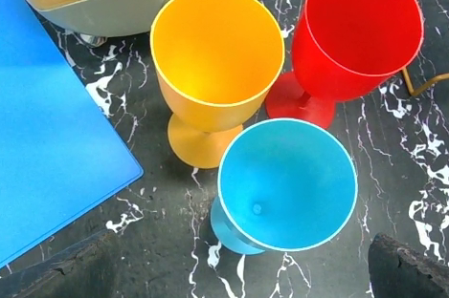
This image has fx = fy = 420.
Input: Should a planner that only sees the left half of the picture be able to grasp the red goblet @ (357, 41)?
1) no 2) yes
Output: 1
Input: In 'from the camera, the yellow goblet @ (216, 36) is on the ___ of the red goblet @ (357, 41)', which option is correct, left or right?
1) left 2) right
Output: 1
